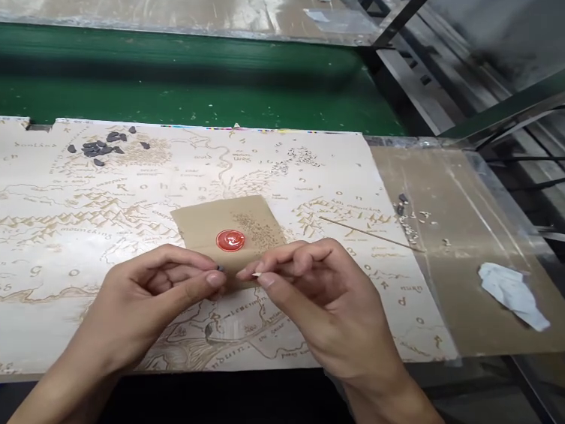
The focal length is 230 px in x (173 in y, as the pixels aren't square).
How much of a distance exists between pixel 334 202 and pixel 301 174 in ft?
0.253

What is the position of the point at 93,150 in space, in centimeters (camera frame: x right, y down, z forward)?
(-28.6, -12.4, 28.5)

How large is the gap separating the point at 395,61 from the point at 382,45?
74 mm

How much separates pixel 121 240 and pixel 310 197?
293mm

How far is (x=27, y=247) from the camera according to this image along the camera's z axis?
0.223 metres

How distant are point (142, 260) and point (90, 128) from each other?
321 millimetres

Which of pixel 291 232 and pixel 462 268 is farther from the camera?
pixel 462 268

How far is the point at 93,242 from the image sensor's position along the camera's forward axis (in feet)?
0.842

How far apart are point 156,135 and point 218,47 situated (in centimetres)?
38.1

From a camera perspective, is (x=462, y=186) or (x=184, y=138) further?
(x=462, y=186)

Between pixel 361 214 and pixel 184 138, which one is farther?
pixel 361 214

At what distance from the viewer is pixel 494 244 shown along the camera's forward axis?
1.623ft

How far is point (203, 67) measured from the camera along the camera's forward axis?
44.5 cm

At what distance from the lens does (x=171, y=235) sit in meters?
0.299

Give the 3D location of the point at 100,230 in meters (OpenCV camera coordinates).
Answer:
(-0.238, 0.038, 0.264)

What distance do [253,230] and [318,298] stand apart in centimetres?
13.5

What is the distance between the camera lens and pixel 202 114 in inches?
15.50

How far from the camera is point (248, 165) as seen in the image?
0.379m

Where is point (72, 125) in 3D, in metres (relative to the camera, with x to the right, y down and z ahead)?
(-0.333, -0.184, 0.282)

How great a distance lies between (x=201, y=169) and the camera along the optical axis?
0.347 m

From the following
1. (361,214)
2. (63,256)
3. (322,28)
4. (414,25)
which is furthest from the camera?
(414,25)

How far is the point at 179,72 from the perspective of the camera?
1.367 feet

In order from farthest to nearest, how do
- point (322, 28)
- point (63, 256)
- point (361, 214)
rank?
1. point (322, 28)
2. point (361, 214)
3. point (63, 256)
